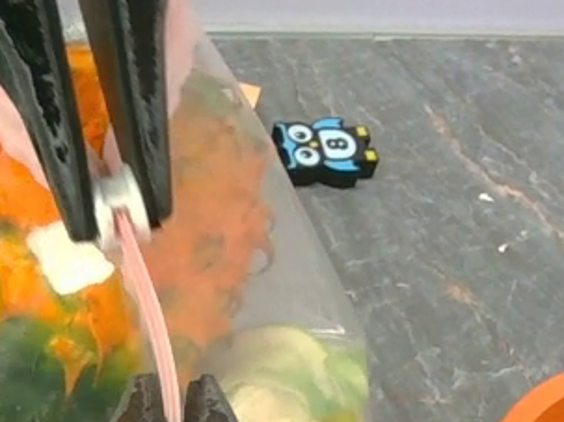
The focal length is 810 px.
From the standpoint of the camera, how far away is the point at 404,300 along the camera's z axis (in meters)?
0.530

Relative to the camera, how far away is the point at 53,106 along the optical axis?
13.3 cm

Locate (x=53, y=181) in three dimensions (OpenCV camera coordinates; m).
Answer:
(-0.042, -0.005, 0.145)

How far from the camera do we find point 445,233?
0.576 m

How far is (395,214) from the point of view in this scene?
580 millimetres

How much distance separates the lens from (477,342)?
517 mm

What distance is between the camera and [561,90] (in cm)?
71.1

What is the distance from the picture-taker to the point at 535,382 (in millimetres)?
505

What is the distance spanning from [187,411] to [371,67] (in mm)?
590

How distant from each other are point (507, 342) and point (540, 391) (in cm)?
23.2

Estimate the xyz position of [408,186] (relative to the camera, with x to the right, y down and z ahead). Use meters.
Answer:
(0.089, -0.016, 0.600)

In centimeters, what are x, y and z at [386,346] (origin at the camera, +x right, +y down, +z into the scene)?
(6.3, 8.5, 50.1)

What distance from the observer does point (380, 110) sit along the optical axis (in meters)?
0.652

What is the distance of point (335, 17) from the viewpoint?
0.793 m
